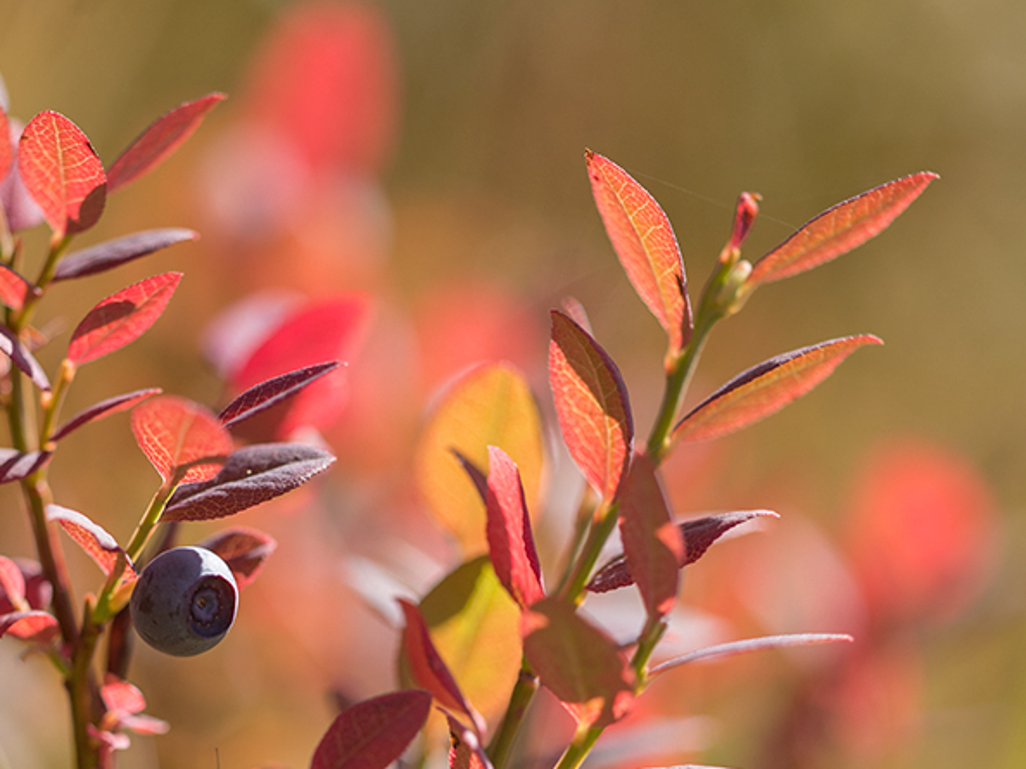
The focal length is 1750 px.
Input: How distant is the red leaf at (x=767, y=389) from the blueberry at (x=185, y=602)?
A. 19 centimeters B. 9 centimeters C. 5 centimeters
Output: C
